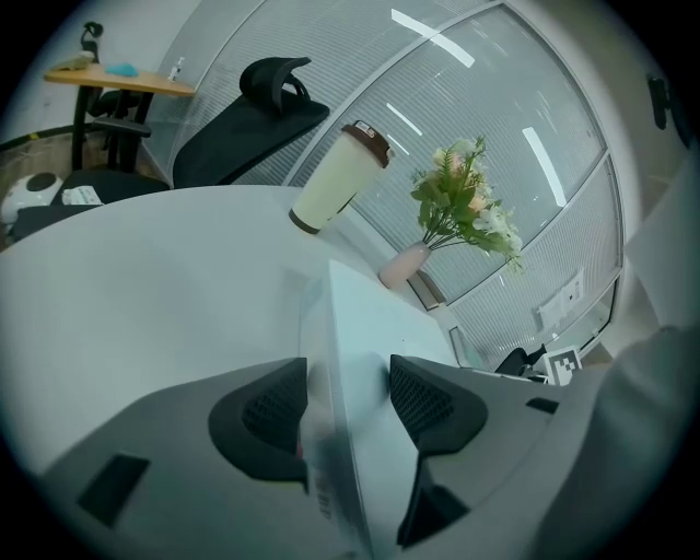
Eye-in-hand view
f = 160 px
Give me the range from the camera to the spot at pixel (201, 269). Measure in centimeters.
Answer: 12 centimeters
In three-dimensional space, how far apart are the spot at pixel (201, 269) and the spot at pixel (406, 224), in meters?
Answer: 0.80 meters
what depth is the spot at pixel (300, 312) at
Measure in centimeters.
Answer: 17 centimeters
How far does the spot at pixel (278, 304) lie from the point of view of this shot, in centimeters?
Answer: 15 centimeters
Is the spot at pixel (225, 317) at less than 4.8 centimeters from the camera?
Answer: no
